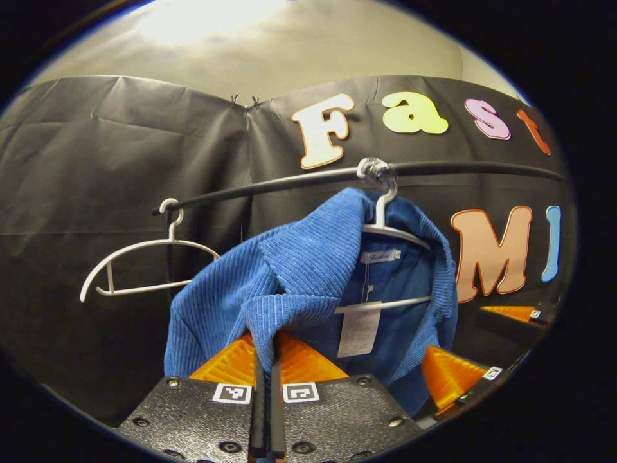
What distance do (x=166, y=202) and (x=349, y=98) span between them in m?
0.710

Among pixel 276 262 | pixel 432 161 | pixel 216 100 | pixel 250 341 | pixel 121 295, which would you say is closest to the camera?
pixel 250 341

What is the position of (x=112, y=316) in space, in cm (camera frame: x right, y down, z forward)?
(-45.8, 24.0, 28.0)

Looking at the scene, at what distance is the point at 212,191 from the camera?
1.997ft

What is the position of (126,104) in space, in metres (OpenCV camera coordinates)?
(-0.551, -0.492, 0.335)

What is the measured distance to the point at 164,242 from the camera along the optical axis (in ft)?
0.973

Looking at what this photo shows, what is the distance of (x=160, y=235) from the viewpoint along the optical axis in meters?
0.433

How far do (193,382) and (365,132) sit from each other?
0.739 meters

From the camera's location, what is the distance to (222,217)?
2.116 ft

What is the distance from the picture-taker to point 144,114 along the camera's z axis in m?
0.399

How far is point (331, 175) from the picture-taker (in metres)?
0.227

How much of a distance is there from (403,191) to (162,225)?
67.1cm

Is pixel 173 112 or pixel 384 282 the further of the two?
pixel 173 112

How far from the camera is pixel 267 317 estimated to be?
0.108 m

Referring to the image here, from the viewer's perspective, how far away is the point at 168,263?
0.323m

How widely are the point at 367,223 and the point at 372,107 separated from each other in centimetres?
64.3

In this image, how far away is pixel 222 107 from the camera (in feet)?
2.295

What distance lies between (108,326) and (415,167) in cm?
69.3

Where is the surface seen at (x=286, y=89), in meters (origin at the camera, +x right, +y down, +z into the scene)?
(-0.064, -0.824, 0.807)

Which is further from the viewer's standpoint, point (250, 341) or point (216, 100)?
point (216, 100)

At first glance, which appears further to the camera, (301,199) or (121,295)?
(301,199)

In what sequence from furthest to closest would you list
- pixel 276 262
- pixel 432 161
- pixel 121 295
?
pixel 121 295, pixel 432 161, pixel 276 262

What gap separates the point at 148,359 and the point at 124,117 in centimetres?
84.3
